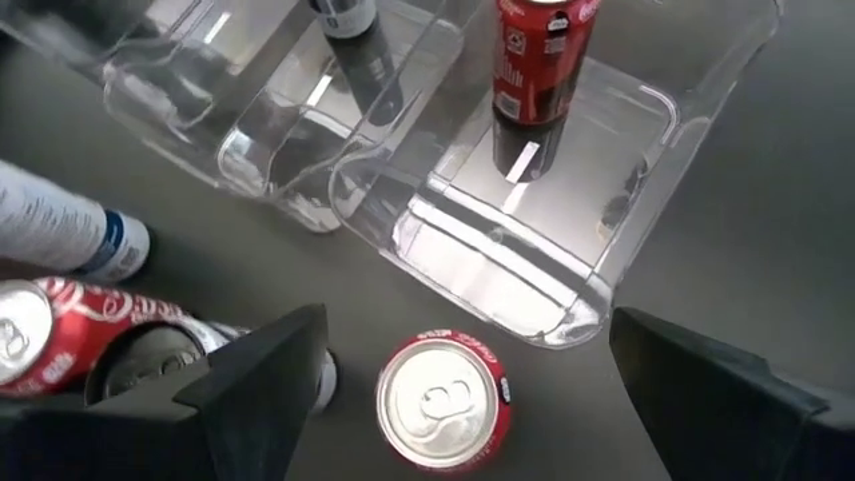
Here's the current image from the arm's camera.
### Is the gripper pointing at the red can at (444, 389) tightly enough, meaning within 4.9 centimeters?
no

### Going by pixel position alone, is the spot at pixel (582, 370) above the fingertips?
no

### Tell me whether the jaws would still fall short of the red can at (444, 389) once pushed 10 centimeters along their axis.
no

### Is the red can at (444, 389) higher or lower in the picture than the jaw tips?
lower

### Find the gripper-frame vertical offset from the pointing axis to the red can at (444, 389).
7.5 centimeters down

